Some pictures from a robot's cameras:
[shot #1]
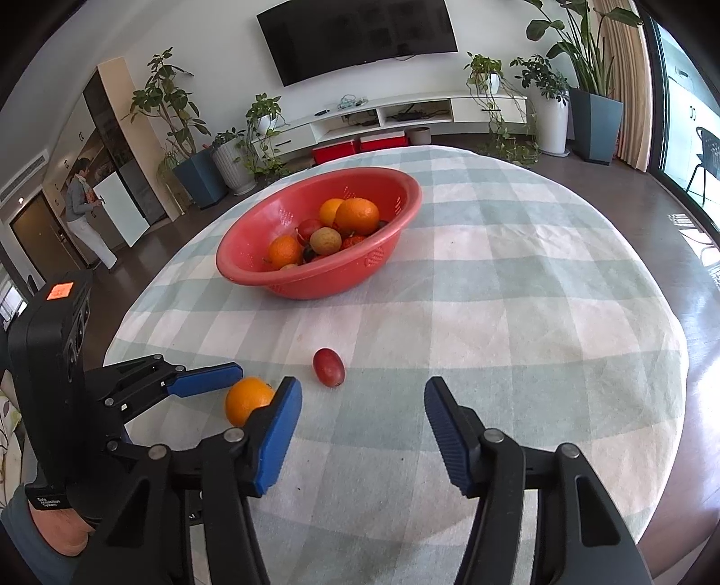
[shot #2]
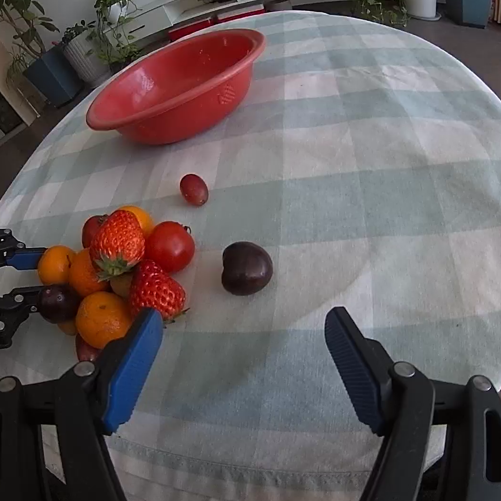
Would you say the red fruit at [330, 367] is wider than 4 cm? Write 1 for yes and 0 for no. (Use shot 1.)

0

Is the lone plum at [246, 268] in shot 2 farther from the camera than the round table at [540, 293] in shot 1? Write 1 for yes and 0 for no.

0

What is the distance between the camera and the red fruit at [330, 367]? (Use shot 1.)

17.4 cm.

